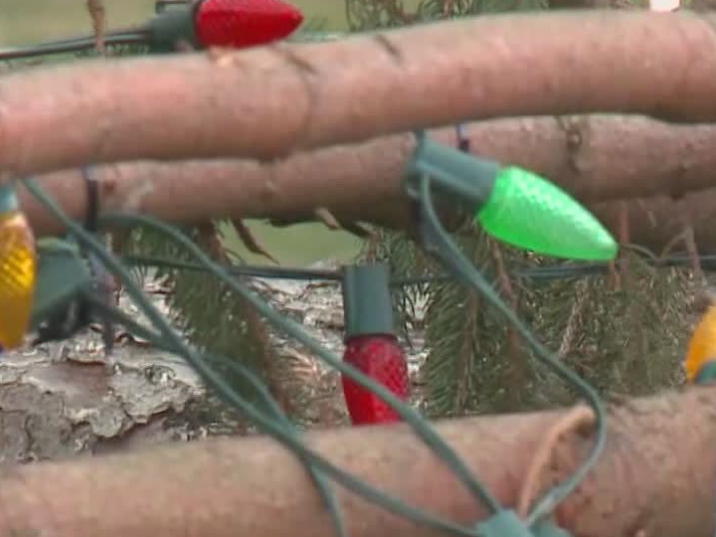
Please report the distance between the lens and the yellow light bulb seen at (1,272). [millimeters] 980 mm
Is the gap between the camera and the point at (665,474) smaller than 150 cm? yes
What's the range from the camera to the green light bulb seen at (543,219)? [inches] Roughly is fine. 41 in
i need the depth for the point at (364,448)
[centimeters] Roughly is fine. 104 cm
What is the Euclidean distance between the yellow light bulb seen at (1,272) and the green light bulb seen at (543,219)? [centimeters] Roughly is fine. 17 cm
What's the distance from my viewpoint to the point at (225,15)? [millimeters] 1116 mm
